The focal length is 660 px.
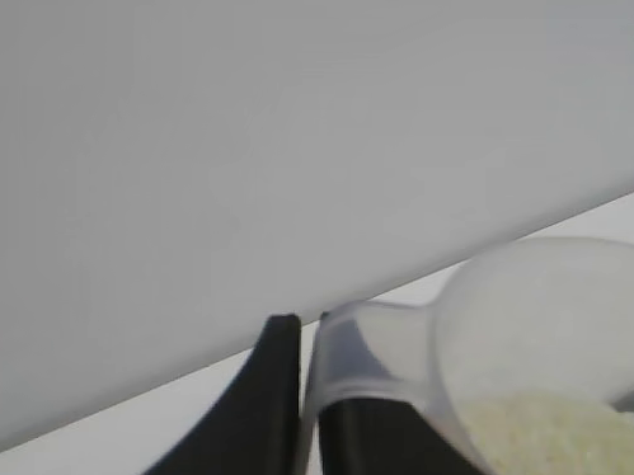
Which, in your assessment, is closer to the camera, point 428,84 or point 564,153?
point 428,84

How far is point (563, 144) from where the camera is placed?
51.6 centimetres

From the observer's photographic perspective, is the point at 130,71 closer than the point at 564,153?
Yes

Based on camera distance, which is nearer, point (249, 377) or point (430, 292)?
point (249, 377)

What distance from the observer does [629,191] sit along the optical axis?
57.5cm

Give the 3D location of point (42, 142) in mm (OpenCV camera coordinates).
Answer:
(-133, -46, 318)

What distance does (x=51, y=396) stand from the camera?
0.393 metres

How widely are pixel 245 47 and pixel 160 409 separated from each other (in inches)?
8.21

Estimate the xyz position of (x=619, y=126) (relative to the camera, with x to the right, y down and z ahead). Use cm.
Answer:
(24.4, -9.0, 53.3)

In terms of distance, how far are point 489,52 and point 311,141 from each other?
0.142m

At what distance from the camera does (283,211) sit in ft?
1.355

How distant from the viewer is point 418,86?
16.80 inches

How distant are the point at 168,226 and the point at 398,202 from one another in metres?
0.164

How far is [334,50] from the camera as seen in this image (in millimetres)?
384

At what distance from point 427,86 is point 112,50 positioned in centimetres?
20.7

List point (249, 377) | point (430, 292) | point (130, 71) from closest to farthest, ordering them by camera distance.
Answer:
1. point (249, 377)
2. point (130, 71)
3. point (430, 292)

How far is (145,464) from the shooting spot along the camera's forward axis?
34.6 centimetres

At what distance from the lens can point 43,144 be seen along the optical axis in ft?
1.045

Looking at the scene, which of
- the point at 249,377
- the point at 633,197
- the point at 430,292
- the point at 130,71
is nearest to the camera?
the point at 249,377

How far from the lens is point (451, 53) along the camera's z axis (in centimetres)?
42.7

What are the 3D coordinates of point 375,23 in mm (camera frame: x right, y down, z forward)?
(35, -128, 388)

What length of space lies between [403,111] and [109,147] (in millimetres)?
191
